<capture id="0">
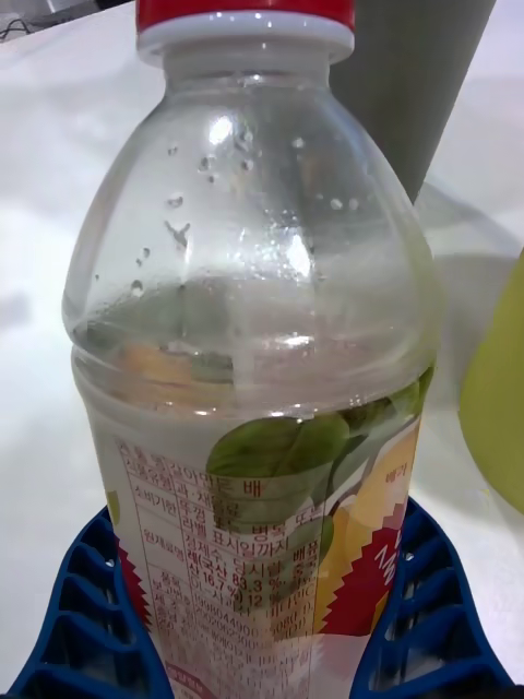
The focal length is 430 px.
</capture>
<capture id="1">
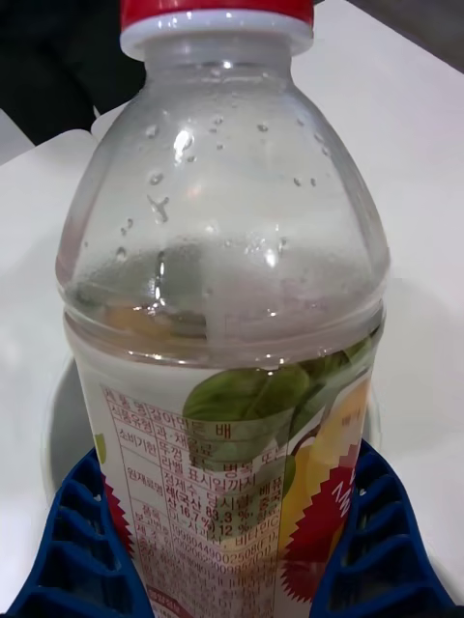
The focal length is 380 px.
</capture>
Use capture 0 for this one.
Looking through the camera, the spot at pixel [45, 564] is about 0.276 m away.
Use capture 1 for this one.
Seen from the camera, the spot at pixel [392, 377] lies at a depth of 0.462 m.
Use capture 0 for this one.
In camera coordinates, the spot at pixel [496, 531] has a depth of 0.269 m.
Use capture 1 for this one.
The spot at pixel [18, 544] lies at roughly 0.407 m from the camera.
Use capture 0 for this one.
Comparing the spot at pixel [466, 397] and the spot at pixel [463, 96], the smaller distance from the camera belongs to the spot at pixel [466, 397].
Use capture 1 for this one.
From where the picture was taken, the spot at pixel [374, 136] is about 0.619 m away.
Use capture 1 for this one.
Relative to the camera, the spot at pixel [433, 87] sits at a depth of 0.662 m.
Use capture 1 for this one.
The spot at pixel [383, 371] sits 0.466 m from the camera.
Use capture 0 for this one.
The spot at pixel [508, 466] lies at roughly 0.257 m from the camera.
